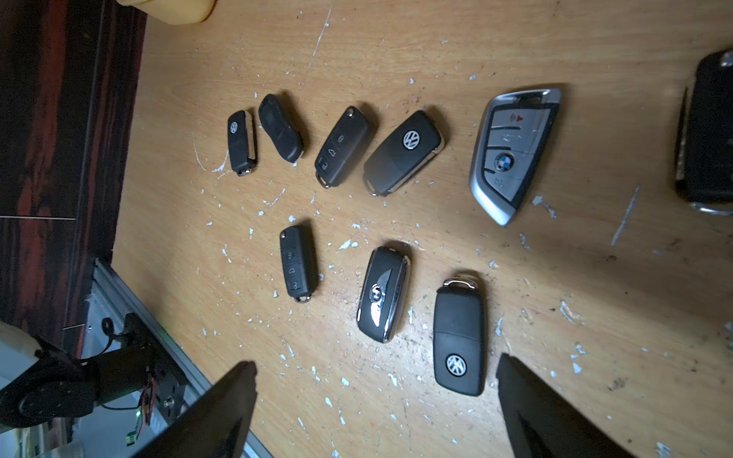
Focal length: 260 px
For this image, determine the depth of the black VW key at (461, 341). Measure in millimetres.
164 mm, roughly.

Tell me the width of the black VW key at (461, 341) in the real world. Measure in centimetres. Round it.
Something like 3 cm.

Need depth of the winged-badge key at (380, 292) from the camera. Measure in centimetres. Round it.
Approximately 19 cm.

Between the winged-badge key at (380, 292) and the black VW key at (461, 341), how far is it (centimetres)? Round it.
Close to 6 cm.

